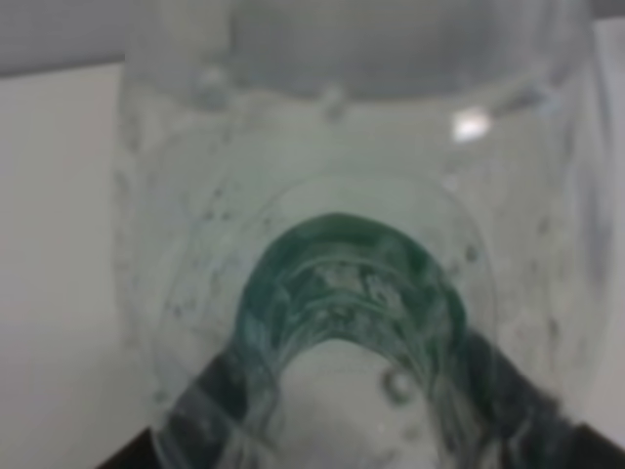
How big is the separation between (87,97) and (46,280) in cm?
13.5

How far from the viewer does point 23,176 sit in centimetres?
26.4

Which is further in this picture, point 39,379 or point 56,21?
point 56,21

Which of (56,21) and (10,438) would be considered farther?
(56,21)

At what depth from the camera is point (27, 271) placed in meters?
0.223

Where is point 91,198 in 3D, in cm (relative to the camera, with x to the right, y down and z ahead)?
(-9.7, -1.6, 25.4)

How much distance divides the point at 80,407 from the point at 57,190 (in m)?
0.114

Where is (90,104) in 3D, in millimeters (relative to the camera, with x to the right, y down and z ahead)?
(-119, -70, 312)

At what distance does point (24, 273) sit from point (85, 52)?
19.1cm

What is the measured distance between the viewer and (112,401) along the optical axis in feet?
0.593

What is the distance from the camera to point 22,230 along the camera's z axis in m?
0.239

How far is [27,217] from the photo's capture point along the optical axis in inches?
9.62

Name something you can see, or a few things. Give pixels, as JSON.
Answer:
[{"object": "bottle", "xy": [342, 283]}]

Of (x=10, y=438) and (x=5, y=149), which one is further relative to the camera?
(x=5, y=149)

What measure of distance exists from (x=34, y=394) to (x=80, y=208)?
9.1cm

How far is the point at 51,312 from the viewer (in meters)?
0.209

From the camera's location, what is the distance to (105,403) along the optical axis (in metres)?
0.180

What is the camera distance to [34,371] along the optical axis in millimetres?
189
